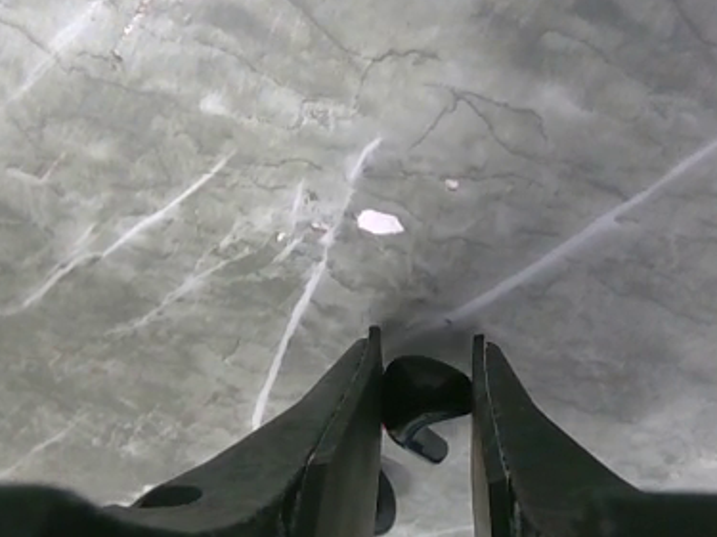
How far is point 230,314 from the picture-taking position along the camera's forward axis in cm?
15.3

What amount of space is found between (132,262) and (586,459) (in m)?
0.10

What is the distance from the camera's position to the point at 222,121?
12.9 centimetres

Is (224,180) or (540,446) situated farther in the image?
(224,180)

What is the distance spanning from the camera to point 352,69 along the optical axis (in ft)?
0.40

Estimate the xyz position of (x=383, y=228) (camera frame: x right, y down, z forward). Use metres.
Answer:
(0.005, -0.007, 0.138)

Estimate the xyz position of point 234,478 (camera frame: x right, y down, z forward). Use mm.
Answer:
(-13, 23, 83)

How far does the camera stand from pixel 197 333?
157 millimetres

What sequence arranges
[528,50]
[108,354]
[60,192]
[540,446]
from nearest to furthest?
[540,446], [528,50], [60,192], [108,354]

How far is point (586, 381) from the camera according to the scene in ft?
0.51

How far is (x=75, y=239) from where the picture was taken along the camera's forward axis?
14.6 centimetres

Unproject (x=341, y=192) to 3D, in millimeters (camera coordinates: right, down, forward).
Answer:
(-3, -13, 134)

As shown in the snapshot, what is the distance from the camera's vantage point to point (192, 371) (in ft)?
0.54

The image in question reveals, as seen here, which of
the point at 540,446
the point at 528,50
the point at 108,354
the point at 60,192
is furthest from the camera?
the point at 108,354

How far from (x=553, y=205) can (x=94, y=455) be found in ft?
0.40

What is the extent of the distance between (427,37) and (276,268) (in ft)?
0.17

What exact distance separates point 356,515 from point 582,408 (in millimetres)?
63

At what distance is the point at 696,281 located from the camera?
13.7cm

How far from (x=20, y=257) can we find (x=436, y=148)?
0.08 metres

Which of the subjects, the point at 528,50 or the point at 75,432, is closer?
the point at 528,50

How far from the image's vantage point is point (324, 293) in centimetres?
14.8

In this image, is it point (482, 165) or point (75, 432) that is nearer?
point (482, 165)
